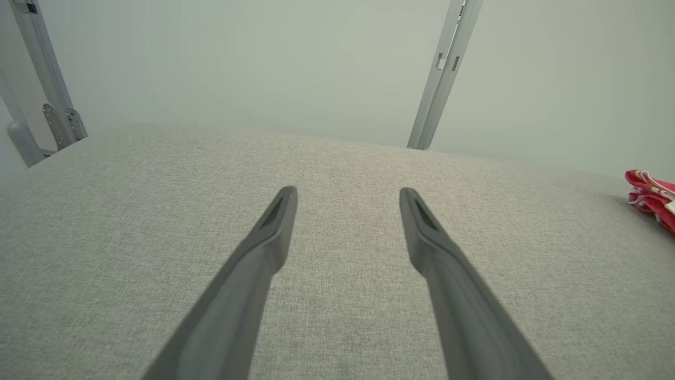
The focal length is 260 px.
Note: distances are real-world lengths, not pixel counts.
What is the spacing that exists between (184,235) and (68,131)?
81.7 cm

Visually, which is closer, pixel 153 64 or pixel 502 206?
pixel 502 206

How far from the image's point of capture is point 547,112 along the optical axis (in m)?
0.721

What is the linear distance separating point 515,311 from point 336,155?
0.276 meters

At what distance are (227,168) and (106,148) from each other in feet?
0.582

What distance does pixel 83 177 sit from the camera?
27.5cm

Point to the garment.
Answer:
[652,198]

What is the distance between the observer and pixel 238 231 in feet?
0.770

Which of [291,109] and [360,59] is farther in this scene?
[291,109]

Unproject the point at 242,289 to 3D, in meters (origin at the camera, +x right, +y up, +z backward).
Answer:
(-0.024, -0.027, -0.064)

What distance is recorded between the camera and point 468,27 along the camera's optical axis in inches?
23.99

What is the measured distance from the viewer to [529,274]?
23.7cm

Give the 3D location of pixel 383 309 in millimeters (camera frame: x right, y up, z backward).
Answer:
(35, -98, -194)

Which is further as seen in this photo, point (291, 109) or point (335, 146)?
point (291, 109)

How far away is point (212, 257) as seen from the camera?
0.209 meters

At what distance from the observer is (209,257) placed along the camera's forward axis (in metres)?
0.209

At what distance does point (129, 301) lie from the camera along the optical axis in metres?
0.174

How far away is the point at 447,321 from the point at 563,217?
0.377 metres
